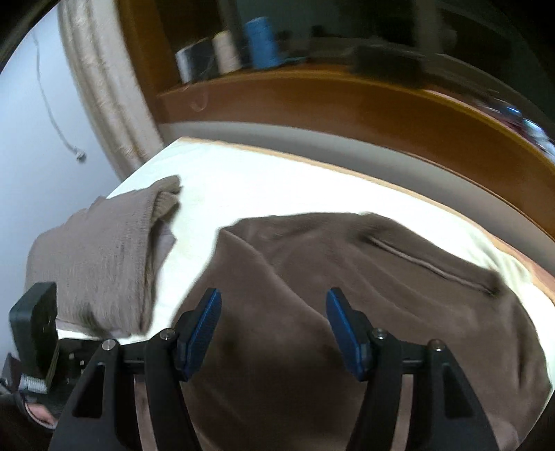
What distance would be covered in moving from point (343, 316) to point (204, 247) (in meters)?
0.25

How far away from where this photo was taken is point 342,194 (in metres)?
0.33

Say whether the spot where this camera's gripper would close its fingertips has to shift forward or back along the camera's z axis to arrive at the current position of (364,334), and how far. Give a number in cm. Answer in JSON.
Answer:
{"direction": "back", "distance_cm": 5.2}

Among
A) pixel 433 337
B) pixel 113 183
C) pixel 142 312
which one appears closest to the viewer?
pixel 433 337

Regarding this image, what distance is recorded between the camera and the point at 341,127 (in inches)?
11.78

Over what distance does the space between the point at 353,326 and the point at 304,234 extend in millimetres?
178

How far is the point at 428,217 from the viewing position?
0.27m

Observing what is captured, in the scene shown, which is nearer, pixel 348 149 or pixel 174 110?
pixel 348 149

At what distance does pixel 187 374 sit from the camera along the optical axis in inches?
2.45

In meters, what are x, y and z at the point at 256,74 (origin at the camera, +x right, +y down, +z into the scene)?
(-0.034, -0.300, 0.312)

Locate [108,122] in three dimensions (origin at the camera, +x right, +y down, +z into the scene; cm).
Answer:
(-58.3, -39.5, 49.1)

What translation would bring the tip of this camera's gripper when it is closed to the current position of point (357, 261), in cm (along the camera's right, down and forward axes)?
(9.4, -0.6, 10.1)

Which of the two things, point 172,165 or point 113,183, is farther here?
point 113,183

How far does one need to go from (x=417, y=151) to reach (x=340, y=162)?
0.14m

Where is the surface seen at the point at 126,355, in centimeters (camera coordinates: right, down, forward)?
(-6.2, 5.0, 6.2)

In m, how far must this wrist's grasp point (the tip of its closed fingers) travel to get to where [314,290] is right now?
0.10

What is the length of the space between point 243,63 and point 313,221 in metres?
0.39

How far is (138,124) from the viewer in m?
0.55

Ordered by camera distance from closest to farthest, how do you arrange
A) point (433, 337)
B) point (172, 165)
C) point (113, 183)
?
point (433, 337) → point (172, 165) → point (113, 183)

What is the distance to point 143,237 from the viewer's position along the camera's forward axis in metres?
0.27

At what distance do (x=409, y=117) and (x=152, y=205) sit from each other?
0.41m

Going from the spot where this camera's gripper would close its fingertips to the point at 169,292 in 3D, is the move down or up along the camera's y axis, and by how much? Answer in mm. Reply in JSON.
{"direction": "down", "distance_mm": 43}

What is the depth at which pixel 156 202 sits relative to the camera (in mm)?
303

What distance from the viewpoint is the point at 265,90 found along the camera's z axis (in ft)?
1.07

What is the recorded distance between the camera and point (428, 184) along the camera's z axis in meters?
0.27

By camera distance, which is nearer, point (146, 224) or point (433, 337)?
point (433, 337)

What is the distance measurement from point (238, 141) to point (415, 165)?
39.4cm
